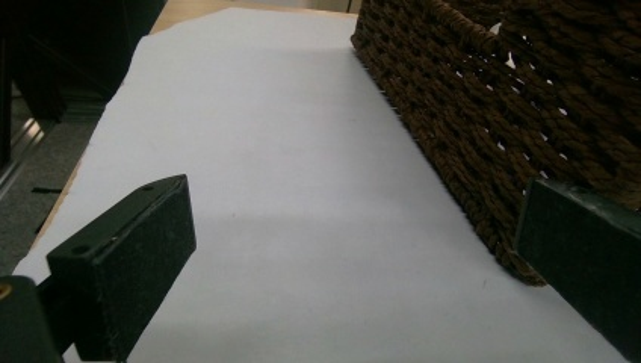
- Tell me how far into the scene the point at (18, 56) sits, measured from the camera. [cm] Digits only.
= 111.3
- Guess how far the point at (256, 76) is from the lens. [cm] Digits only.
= 29.1
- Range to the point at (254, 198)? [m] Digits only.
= 0.187
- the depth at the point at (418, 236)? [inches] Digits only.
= 7.1
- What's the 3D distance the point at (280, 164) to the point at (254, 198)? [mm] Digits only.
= 34
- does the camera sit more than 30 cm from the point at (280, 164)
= No.
